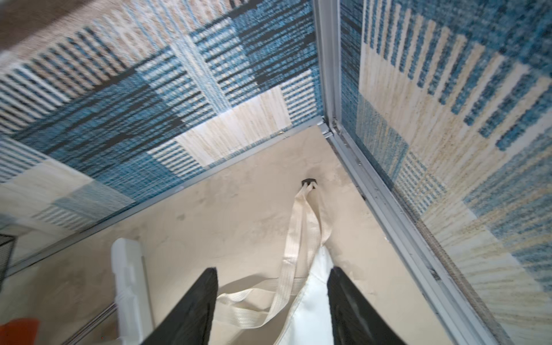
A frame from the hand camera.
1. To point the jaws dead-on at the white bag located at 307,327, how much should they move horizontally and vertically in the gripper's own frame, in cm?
4.8 right and 21.5 down
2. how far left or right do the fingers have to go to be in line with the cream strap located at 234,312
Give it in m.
0.066 left
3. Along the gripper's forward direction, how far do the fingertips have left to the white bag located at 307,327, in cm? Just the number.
8.9
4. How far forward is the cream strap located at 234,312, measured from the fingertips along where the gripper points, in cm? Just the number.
12.9
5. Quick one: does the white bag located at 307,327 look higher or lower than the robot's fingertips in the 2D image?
lower
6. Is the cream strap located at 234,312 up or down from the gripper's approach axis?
down
